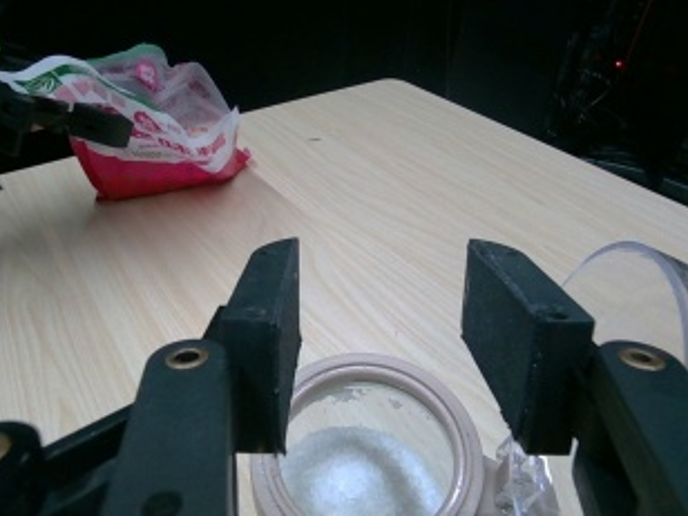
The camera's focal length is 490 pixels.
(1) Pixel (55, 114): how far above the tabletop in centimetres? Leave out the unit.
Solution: 11.3
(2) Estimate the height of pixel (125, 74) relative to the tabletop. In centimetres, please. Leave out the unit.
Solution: 12.8
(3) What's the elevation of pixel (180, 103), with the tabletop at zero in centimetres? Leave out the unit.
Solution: 10.1
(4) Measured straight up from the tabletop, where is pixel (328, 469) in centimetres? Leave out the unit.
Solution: 6.2
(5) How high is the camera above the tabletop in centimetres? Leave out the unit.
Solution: 24.8
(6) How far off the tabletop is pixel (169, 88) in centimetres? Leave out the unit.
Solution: 11.4
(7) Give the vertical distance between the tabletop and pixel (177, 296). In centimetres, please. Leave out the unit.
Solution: 0.0
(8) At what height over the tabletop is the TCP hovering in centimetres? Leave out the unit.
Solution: 17.3
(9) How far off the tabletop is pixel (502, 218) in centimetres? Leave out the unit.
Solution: 0.0
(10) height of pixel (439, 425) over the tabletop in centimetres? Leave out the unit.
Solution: 8.8
